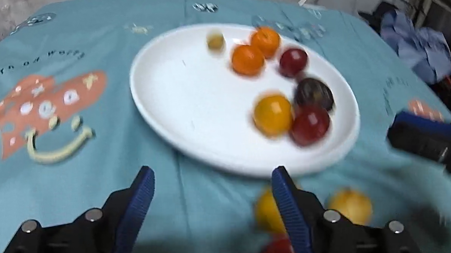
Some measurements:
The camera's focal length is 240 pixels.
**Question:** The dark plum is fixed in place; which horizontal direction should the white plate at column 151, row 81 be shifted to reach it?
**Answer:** Right

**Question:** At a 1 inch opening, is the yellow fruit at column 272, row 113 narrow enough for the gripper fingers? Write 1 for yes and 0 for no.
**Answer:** 0

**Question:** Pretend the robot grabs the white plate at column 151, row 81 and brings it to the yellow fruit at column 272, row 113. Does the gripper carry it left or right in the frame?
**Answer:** Right

